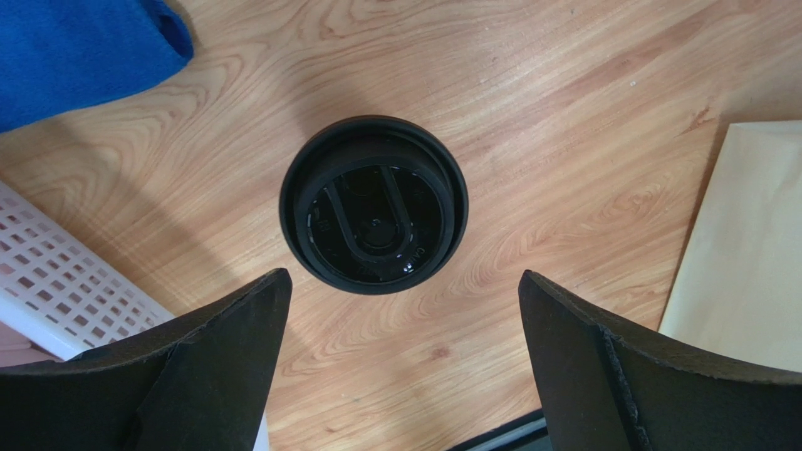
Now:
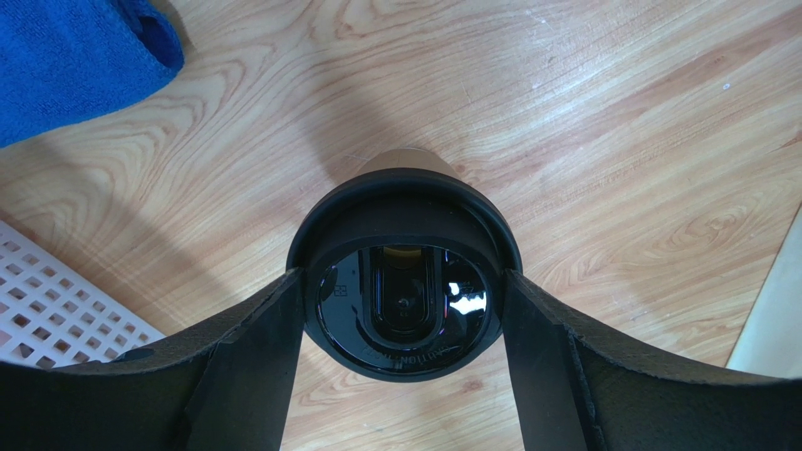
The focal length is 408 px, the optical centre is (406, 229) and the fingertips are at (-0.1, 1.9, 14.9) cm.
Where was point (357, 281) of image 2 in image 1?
[336, 212]
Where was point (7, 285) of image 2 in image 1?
[13, 251]
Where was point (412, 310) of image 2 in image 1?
[382, 228]
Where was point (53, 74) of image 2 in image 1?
[85, 59]
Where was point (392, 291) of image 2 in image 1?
[364, 214]
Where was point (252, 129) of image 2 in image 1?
[248, 113]
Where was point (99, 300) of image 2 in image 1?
[102, 268]
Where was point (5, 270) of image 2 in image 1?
[11, 238]
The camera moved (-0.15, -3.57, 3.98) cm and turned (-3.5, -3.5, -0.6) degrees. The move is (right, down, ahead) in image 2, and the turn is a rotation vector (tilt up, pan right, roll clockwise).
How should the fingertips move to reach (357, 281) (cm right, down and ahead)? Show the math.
In image 1: (336, 212)
Lens distortion: small
Corrected for the turn = (336, 212) rotated by (3.5, 3.5, 0.6) degrees = (361, 187)
Shift in y = 187 - 281 = -94 px
Pixels from centre = 187 - 229 = -42 px
Depth = (focal length · move down - pixels from centre · move ahead) / shift = (408 · (-3.57) - (-42) · 3.98) / (-94) = (-1456.56 - (-167.16)) / (-94) = -1289.4 / (-94) = 13.7 cm
Right of the camera = (x - centre x) · depth / focal length = (357 - 406) · 13.7 / 408 = -1.6 cm
Down from the camera = (y - centre y) · depth / focal length = (281 - 229) · 13.7 / 408 = 1.7 cm
From the fingertips = (right, down, depth) - fingertips = (-1.6, 1.7, 13.7) - (-0.1, 1.9, 14.9) = (-1.5, -0.2, -1.2) cm
Would the fingertips close on that exact spot? maybe
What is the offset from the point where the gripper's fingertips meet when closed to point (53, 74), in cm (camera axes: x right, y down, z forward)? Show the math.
In image 1: (85, 59)
Lens distortion: small
Corrected for the turn = (85, 59) rotated by (3.5, 3.5, 0.6) degrees = (117, 34)
Shift in x = 117 - 53 = 64 px
Pixels from centre = 117 - 406 = -289 px
Depth = (focal length · move right - pixels from centre · move ahead) / shift = (408 · (-0.15) - (-289) · 3.98) / 64 = (-61.2 - (-1150.22)) / 64 = 1089.02 / 64 = 17.0 cm
Right of the camera ≈ -14.9 cm
Down from the camera ≈ -6.5 cm
From the fingertips = (right, down, depth) - fingertips = (-14.9, -6.5, 17.0) - (-0.1, 1.9, 14.9) = (-14.8, -8.4, 2.1) cm
Would the fingertips close on that exact spot? no
